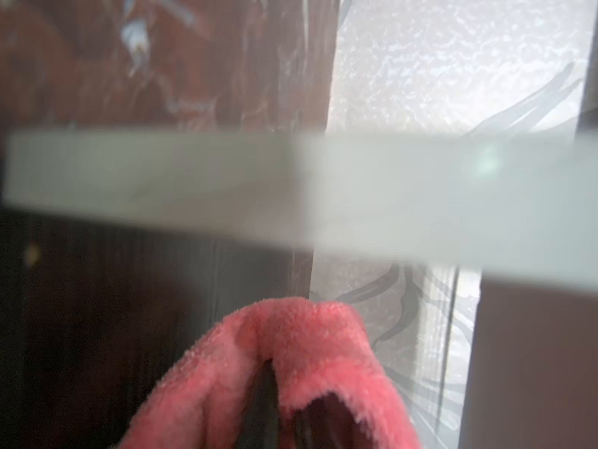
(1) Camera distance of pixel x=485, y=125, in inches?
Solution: 16.2 in.
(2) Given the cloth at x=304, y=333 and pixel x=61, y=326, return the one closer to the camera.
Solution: Pixel x=61, y=326.
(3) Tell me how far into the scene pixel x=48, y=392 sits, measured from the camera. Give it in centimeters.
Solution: 5.9 cm.
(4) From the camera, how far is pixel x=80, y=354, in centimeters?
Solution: 6.5 cm.
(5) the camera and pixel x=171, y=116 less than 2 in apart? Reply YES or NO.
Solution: NO.
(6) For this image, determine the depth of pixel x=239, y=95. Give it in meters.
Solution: 0.139 m.
